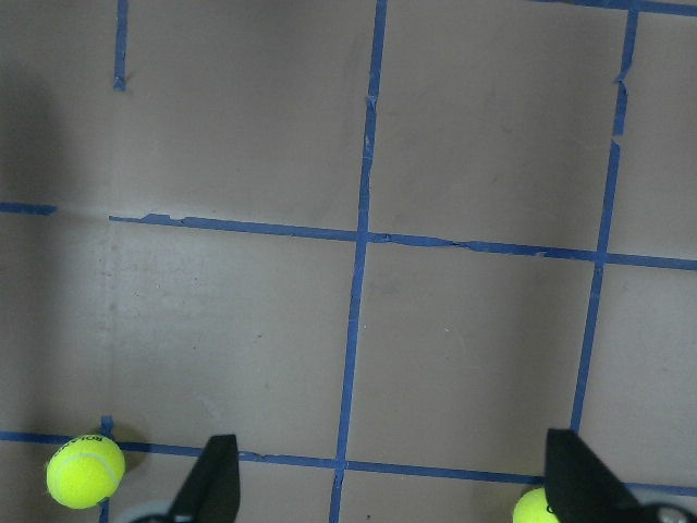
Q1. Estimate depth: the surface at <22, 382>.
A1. 51.3 cm

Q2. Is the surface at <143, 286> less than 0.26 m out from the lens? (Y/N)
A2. N

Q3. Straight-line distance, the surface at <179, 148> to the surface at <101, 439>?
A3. 29.4 cm

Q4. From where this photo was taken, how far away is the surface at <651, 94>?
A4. 47.4 cm

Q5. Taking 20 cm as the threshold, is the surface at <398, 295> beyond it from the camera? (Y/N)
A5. Y

